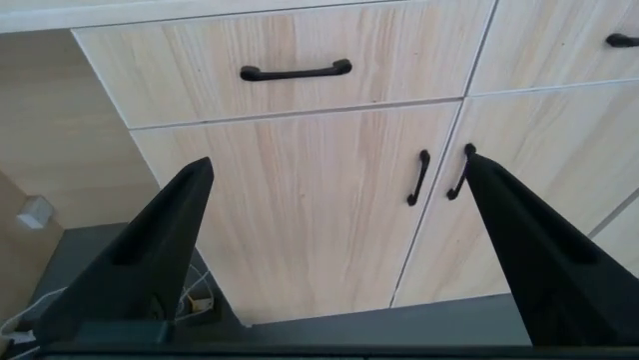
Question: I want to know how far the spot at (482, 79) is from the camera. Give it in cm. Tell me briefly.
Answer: Somewhere near 45.6 cm.

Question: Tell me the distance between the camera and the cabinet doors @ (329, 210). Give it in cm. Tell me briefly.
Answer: Estimated at 66.2 cm.

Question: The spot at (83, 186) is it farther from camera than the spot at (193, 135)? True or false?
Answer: True.

